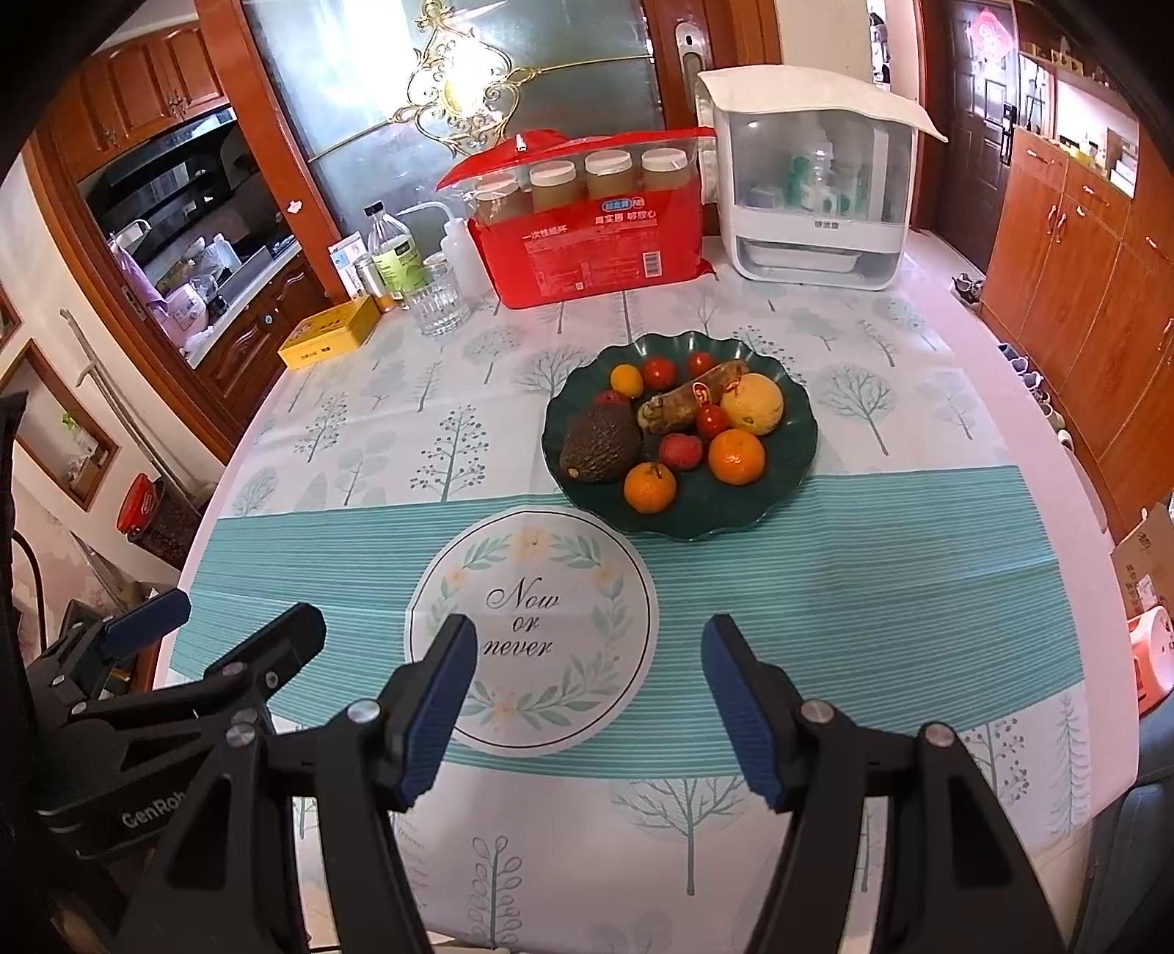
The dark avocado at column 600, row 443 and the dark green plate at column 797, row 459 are 159 millimeters apart.
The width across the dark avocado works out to 62 millimeters.
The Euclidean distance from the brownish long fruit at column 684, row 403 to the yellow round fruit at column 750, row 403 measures 56 millimeters.
